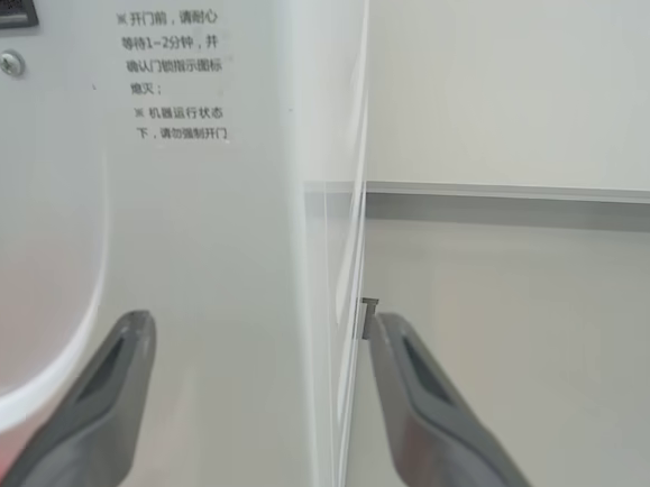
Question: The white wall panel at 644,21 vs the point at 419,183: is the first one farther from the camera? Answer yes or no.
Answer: No.

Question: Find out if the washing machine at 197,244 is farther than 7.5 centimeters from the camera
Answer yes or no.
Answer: Yes.

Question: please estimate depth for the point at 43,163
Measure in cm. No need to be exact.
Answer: Approx. 18 centimeters.

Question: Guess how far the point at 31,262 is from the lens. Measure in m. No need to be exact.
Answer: Approx. 0.21 meters.

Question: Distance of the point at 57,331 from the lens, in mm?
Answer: Approx. 224 millimeters.

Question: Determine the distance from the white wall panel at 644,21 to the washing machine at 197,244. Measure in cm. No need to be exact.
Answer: Approx. 68 centimeters.

